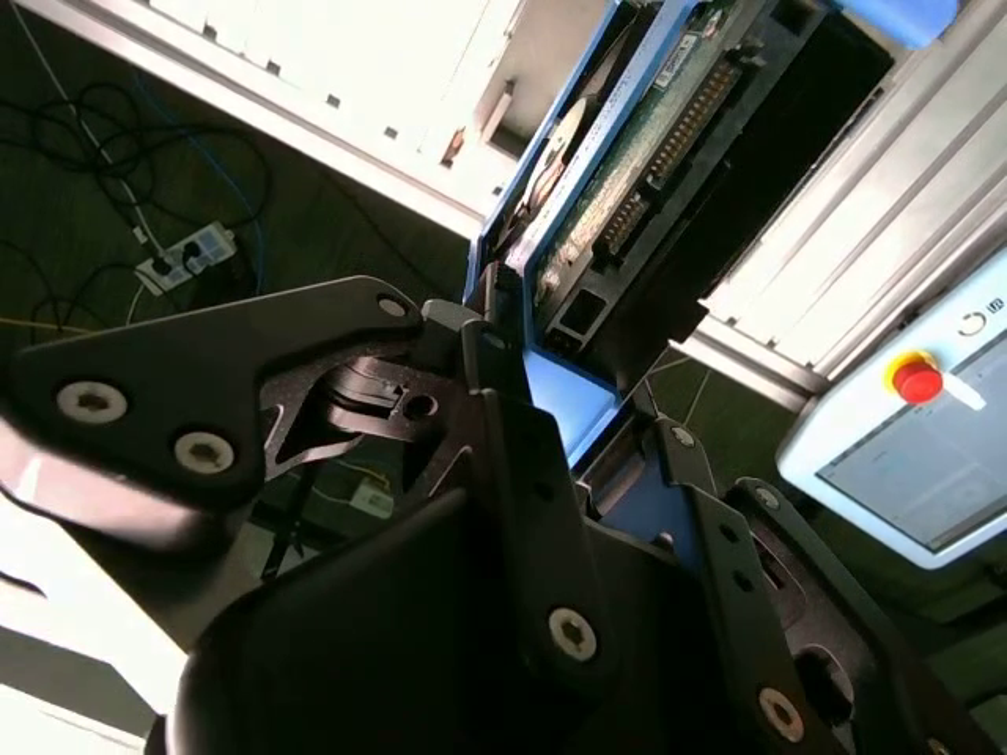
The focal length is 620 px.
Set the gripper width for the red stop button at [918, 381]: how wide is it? 31 millimetres.
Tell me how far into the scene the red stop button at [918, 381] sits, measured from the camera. 427 millimetres.
